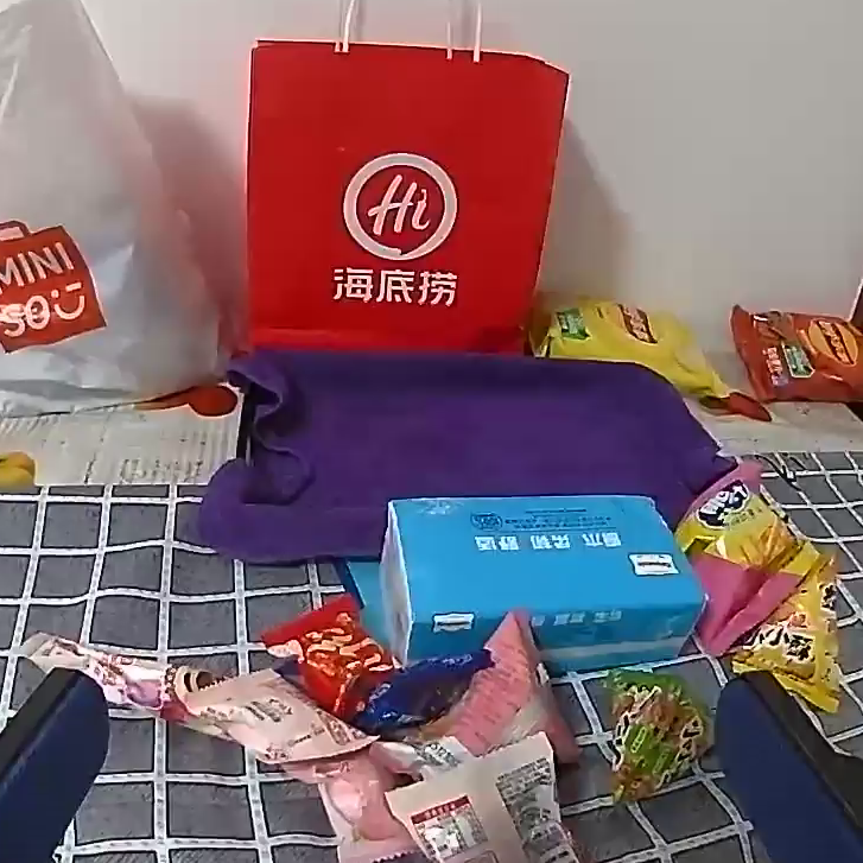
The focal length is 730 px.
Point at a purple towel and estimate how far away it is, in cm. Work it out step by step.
Location: (343, 432)
Endpoints: (245, 455), (723, 455)
Size in pixels = 723 - 245 = 478 px
Physical size ≈ 33.2 cm
Depth = focal length · physical size / size in pixels = 730 · 33.2 / 478 = 50.7 cm
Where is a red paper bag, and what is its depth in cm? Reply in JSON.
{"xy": [403, 170], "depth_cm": 49.9}
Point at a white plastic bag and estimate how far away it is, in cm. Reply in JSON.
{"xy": [26, 223], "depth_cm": 42.7}
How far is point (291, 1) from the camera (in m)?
0.494
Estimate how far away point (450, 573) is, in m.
0.343
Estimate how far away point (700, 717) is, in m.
0.290
